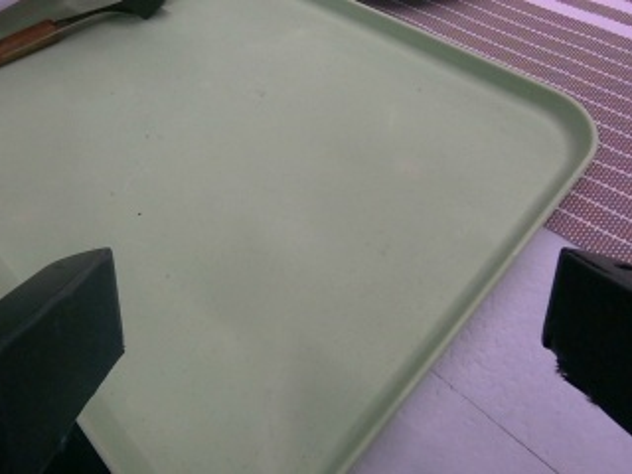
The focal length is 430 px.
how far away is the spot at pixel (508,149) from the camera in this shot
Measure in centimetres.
Close to 22.6 centimetres.
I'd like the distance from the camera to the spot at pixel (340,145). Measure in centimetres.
Looks like 23.5 centimetres.
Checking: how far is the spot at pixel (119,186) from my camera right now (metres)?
Depth: 0.230 metres.
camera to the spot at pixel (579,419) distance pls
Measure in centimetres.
16.5 centimetres or so.
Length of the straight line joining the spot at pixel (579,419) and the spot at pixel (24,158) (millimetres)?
Just about 305 millimetres.
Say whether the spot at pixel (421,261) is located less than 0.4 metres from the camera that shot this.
yes
